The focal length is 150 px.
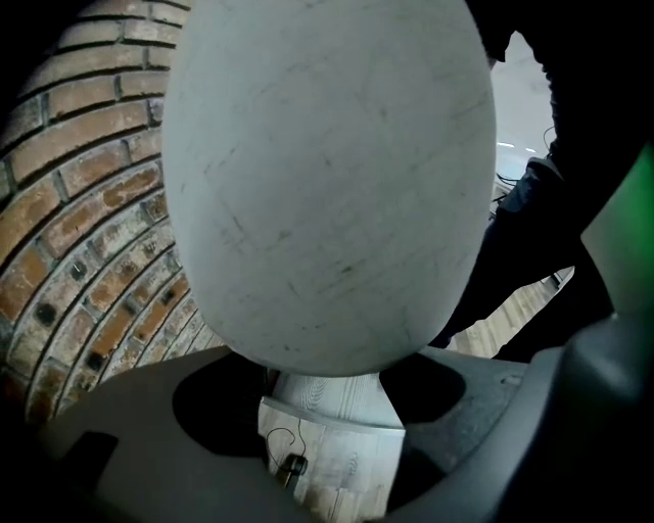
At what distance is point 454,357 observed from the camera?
5.0 cm

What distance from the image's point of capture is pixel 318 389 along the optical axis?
0.246 metres

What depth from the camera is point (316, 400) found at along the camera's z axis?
230mm

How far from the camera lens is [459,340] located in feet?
2.121

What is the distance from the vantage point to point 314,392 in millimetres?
241
